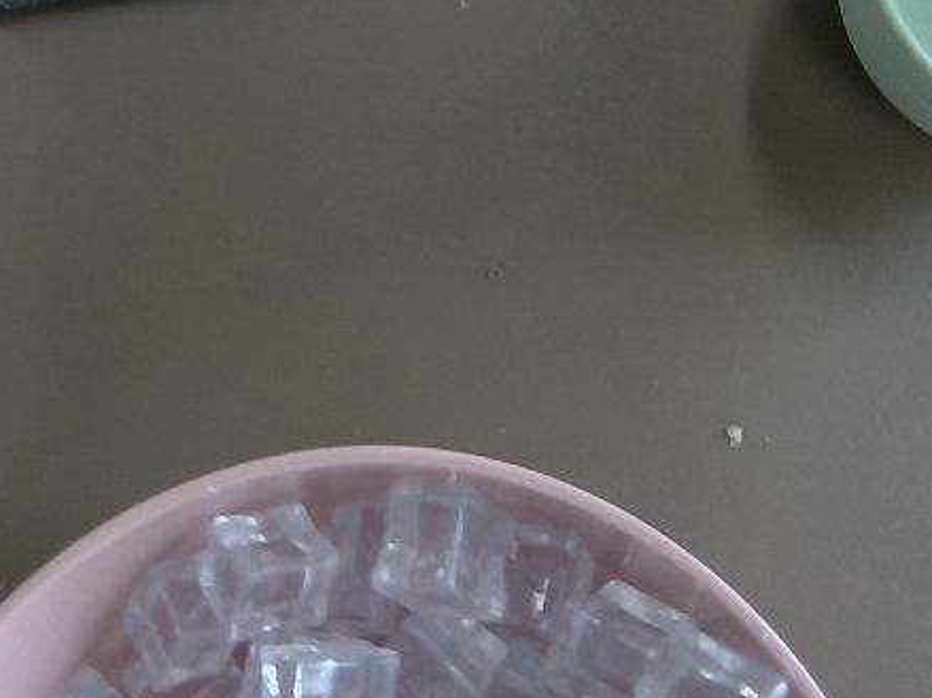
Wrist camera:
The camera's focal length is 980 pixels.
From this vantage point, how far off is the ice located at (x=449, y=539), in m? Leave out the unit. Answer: 0.202
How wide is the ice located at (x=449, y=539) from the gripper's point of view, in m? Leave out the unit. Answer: 0.025
